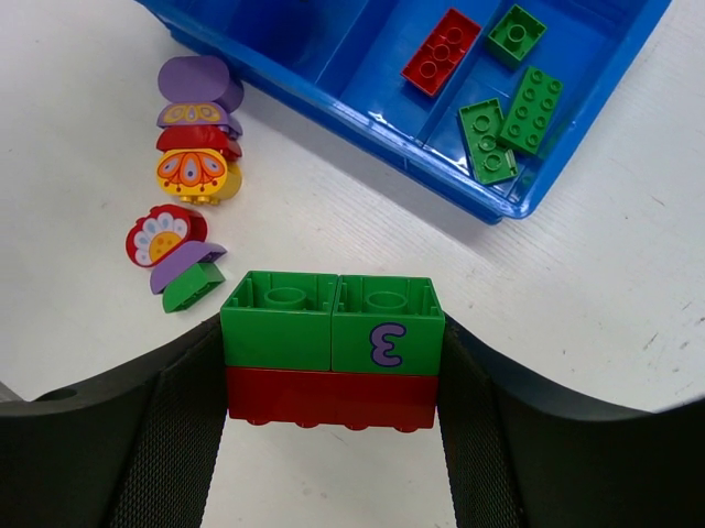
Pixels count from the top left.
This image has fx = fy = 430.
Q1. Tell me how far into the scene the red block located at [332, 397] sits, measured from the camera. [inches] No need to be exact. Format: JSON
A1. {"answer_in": 5}

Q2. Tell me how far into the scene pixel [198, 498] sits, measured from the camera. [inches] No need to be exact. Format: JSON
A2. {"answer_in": 4}

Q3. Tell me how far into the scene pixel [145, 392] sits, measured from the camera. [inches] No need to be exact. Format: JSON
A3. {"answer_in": 3}

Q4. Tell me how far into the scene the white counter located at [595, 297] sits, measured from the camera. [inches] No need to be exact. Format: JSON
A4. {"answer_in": 13}

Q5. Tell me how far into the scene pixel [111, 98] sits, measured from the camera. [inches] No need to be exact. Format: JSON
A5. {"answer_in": 16}

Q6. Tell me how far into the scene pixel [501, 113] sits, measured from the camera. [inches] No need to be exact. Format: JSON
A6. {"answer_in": 13}

